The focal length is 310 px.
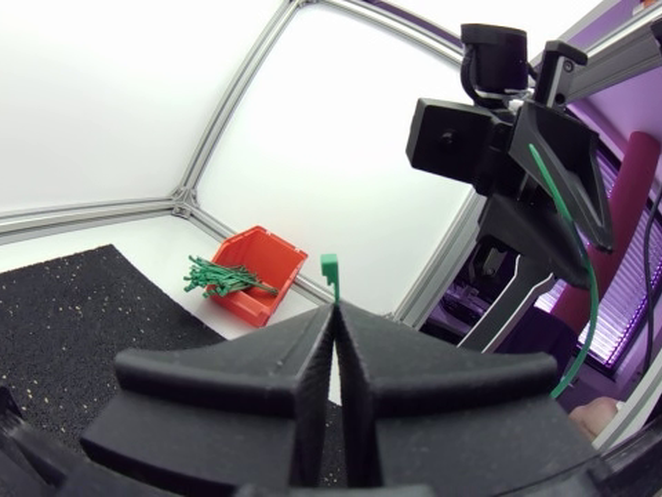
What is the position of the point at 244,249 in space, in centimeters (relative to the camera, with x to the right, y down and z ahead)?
(-19.7, 0.3, 69.6)

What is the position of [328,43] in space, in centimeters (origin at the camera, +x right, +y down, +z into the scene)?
(-0.7, -55.7, 72.4)

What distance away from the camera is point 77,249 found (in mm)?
435

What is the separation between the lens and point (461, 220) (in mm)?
737

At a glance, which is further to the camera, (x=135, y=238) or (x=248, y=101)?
(x=248, y=101)

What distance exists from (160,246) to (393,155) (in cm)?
60.8

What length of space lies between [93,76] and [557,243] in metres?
0.634

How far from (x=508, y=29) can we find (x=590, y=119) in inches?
104.99

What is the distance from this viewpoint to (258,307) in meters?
0.533

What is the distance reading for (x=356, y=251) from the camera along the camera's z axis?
2.698 ft

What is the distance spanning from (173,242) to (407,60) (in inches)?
29.93

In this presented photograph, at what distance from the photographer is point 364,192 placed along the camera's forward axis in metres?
0.791

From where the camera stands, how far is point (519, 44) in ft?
0.486

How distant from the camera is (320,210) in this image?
2.675 feet

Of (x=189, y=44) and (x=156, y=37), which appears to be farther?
(x=189, y=44)

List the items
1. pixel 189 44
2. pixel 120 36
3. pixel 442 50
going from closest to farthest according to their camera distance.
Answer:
pixel 120 36
pixel 189 44
pixel 442 50

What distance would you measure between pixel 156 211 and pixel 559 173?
0.852 m

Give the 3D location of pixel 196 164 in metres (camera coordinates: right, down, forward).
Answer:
(-0.386, -0.233, 0.814)

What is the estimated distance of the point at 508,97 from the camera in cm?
17.4

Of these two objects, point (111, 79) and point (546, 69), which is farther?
point (111, 79)

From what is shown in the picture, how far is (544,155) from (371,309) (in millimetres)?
766

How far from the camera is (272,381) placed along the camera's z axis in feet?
0.132

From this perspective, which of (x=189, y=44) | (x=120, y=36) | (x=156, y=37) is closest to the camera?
(x=120, y=36)
